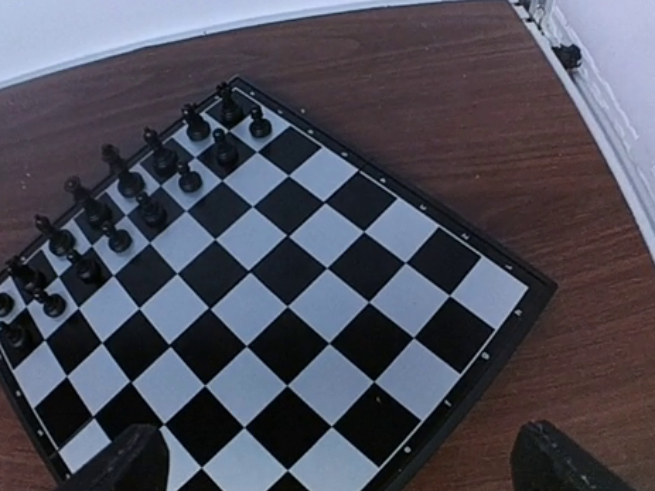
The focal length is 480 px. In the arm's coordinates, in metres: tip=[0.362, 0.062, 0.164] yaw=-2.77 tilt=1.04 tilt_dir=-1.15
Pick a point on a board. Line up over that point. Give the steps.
Board: at (311, 323)
Spot straight below the gripper: (367, 481)
Gap right in the image ≈ -0.027 m
Gap up in the image ≈ 0.085 m
Image right, in the arm's axes = (cos(yaw), sin(yaw)) = (cos(-2.77), sin(-2.77)) = (-0.932, -0.363)
Image up, in the arm's axes = (-sin(yaw), cos(yaw)) = (0.363, -0.932)
Move = gap right · image right + gap up · image up = -0.027 · (-0.932, -0.363) + 0.085 · (0.363, -0.932) = (0.056, -0.069) m
New position = tip + move = (0.362, 0.062) + (0.056, -0.069) = (0.418, -0.007) m
Distance to move = √(0.056² + (-0.069)²) = 0.089 m
Already lined up (within 0.02 m)? 0.089 ≥ 0.02, so no
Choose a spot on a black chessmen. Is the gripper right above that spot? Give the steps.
Black chessmen: at (0, 302)
Spot straight below the gripper: (367, 481)
Gap right in the image ≈ -0.237 m
Gap up in the image ≈ 0.091 m
Image right, in the arm's axes = (cos(yaw), sin(yaw)) = (cos(-2.77), sin(-2.77)) = (-0.932, -0.363)
Image up, in the arm's axes = (-sin(yaw), cos(yaw)) = (0.363, -0.932)
Move = gap right · image right + gap up · image up = -0.237 · (-0.932, -0.363) + 0.091 · (0.363, -0.932) = (0.254, 0.001) m
New position = tip + move = (0.362, 0.062) + (0.254, 0.001) = (0.616, 0.063) m
Distance to move = √(0.254² + 0.001²) = 0.254 m
Lined up (within 0.02 m)? 0.254 ≥ 0.02, so no
